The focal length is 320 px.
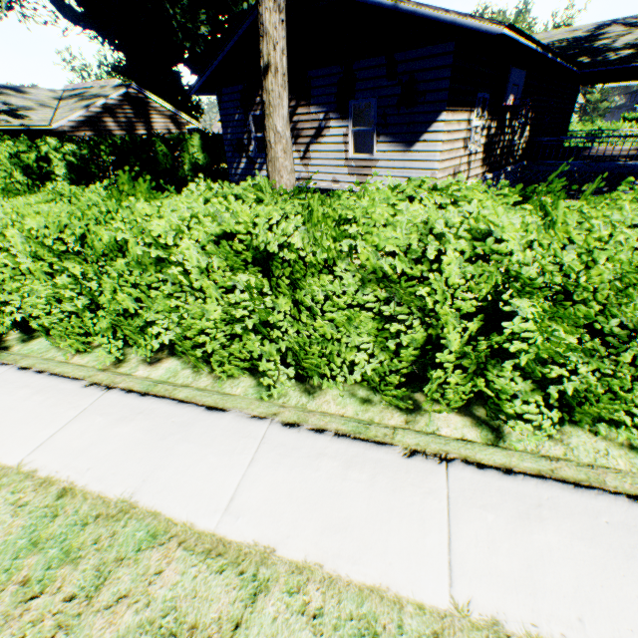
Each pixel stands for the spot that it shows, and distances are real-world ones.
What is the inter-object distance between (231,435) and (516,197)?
3.82 meters

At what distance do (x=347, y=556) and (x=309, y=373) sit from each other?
1.73 metres

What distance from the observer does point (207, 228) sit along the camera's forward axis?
314 cm

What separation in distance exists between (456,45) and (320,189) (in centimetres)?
573

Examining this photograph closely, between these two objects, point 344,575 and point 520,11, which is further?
point 520,11

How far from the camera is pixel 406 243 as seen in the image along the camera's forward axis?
274cm

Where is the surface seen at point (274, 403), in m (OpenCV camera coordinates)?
(-0.53, 1.00, 3.79)

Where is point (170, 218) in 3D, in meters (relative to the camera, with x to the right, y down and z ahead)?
(-1.47, -0.99, 3.16)

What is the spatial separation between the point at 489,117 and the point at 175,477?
1319 cm

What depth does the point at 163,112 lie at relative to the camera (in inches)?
907

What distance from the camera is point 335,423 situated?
3.40 metres

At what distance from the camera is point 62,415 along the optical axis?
3.68 meters

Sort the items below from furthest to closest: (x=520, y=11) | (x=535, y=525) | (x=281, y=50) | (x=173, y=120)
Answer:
(x=520, y=11), (x=173, y=120), (x=281, y=50), (x=535, y=525)

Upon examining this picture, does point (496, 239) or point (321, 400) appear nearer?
point (496, 239)

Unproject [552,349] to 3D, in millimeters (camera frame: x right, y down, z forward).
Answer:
(1905, 248, 2600)

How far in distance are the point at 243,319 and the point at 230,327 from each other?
0.25m

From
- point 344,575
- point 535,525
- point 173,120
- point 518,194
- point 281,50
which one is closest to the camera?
point 344,575

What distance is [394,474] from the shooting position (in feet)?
9.45

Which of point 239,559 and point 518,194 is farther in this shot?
point 518,194

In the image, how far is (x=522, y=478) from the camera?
279 cm

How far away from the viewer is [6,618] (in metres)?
2.11

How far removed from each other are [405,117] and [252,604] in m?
10.6

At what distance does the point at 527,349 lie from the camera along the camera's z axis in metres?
2.73
